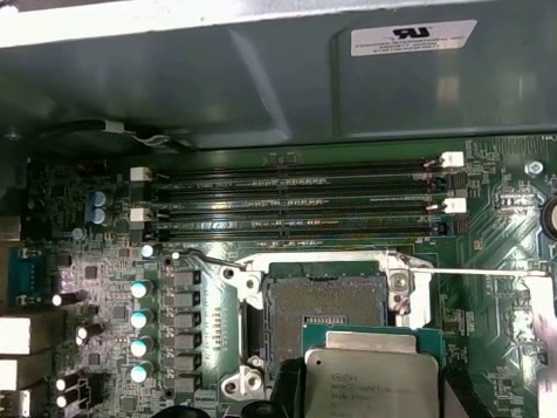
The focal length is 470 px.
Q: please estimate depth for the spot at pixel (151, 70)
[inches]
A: about 5.6 in
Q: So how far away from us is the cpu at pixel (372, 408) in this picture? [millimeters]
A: about 154 mm
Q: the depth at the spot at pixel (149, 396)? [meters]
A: about 0.240 m
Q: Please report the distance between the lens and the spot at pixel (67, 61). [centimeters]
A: about 13.4 cm
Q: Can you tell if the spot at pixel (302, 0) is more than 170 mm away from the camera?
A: nope
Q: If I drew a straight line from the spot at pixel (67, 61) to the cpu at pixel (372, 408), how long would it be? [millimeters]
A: about 145 mm
